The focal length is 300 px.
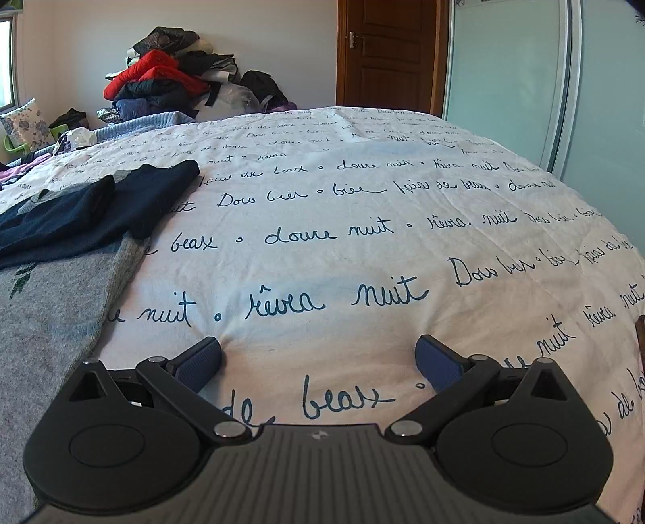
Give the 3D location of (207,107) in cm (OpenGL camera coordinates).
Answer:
(-72.7, 105.2, -166.6)

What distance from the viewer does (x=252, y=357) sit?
0.436ft

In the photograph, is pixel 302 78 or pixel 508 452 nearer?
pixel 508 452

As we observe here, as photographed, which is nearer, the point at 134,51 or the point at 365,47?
the point at 134,51

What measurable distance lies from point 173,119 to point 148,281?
0.941 meters

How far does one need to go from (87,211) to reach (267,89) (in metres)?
2.084

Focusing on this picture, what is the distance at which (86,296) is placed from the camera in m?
0.154

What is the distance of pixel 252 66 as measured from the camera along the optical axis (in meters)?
1.937

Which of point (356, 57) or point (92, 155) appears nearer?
point (92, 155)

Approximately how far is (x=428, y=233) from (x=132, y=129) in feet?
3.537

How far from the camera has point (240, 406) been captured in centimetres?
11.2

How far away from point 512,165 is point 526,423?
0.426m

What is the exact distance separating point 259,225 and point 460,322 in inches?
6.17

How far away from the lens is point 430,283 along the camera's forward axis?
0.564 ft

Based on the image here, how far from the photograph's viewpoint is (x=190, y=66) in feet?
4.894

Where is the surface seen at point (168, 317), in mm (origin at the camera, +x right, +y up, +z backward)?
(-83, -27, -151)

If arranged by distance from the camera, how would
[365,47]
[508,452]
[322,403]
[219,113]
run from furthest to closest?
[365,47] > [219,113] > [322,403] > [508,452]

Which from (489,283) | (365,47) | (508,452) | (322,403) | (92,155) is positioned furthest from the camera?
(365,47)

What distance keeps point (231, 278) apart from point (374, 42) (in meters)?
2.524

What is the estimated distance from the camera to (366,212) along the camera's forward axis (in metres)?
0.239

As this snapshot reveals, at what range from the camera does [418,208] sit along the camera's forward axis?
0.247 m

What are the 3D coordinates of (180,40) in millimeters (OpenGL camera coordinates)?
(-900, 1483, -1389)

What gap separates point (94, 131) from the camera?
803mm
